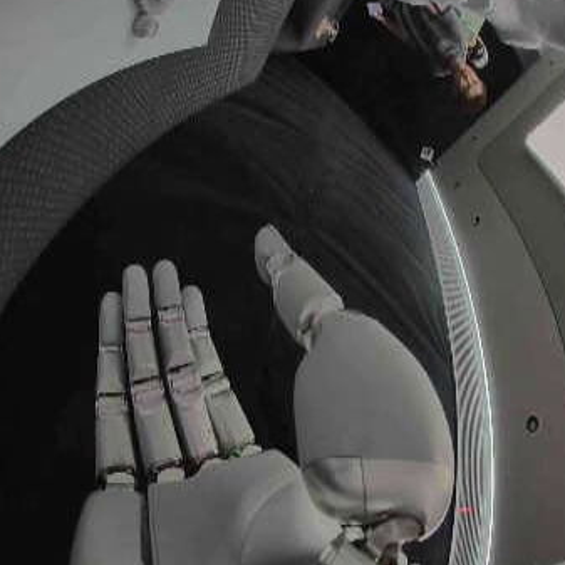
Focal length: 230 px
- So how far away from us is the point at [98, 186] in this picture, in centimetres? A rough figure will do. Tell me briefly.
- From the lens, the point at [98, 186] is about 23 centimetres away.
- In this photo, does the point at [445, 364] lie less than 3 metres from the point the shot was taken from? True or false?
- True.
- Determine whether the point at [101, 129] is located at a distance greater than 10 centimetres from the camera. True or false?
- True.
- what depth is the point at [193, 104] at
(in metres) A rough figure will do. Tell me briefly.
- The depth of the point at [193, 104] is 0.37 metres.
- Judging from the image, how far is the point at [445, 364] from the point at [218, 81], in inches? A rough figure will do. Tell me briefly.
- The distance from the point at [445, 364] to the point at [218, 81] is 62 inches.
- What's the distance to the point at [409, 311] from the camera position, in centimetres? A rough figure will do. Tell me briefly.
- The point at [409, 311] has a depth from the camera of 109 centimetres.
